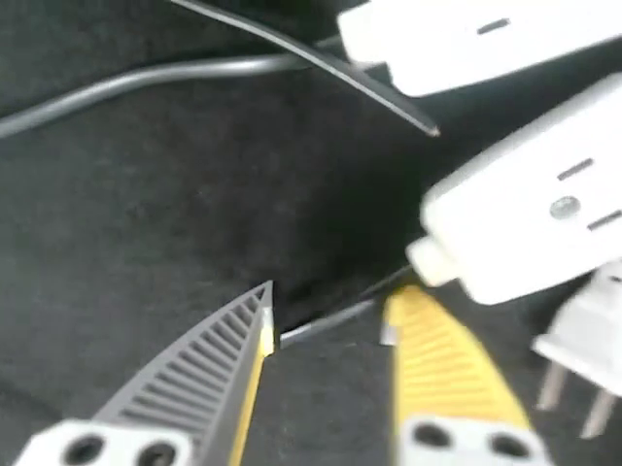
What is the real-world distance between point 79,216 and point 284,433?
0.094 meters

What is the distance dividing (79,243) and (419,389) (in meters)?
0.104

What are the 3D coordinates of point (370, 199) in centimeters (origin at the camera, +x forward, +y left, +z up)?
(11.6, -1.8, 0.7)

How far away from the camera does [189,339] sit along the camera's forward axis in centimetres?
10.0

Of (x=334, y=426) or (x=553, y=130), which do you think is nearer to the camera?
(x=553, y=130)

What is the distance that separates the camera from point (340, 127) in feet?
0.364

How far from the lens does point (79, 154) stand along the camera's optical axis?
0.124m

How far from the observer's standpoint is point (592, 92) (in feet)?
0.284

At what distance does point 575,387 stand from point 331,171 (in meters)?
0.092

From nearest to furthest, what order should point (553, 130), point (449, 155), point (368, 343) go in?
point (553, 130), point (449, 155), point (368, 343)

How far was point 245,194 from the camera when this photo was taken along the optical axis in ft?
0.396

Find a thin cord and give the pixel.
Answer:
(326, 323)

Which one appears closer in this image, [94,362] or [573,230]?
[573,230]

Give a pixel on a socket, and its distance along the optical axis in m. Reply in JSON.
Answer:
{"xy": [530, 228], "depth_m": 0.091}

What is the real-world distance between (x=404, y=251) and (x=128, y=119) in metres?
0.082

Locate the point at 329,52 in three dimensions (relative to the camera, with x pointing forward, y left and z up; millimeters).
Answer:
(104, -7, 41)

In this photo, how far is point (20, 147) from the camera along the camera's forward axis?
12.5cm

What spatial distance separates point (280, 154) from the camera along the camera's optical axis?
11.5 centimetres

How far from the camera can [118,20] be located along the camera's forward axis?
11.0cm
